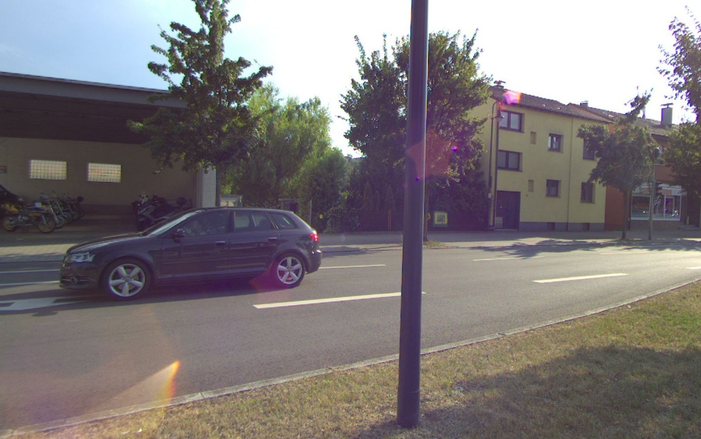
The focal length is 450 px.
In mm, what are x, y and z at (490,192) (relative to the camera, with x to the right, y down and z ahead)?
(7834, -1451, 24916)

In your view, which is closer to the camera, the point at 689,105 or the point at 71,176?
the point at 689,105

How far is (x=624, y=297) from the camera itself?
22.4 ft

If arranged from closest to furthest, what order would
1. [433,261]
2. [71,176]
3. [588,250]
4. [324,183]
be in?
[433,261] → [588,250] → [324,183] → [71,176]

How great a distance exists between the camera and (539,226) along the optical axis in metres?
27.1

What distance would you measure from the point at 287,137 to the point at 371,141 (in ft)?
40.1

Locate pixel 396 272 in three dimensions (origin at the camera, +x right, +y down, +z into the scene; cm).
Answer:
(101, 111, 989)

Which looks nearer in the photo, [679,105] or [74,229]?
[679,105]

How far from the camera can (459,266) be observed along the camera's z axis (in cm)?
1083

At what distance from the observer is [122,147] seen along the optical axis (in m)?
33.5

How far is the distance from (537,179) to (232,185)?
20038mm

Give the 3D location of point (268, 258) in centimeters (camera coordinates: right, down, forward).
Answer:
(-141, 65, 793)

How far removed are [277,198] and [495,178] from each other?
1244 centimetres

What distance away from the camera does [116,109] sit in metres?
19.7

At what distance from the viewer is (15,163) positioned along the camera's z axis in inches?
1230

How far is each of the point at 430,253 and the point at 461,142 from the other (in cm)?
705

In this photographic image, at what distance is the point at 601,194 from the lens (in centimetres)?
2996

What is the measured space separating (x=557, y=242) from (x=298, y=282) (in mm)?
14606

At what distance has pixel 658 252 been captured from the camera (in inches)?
603

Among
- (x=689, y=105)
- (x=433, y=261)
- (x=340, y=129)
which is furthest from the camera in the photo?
(x=340, y=129)

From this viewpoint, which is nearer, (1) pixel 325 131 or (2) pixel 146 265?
(2) pixel 146 265

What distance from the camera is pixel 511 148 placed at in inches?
1014

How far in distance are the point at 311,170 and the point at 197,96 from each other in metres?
10.2
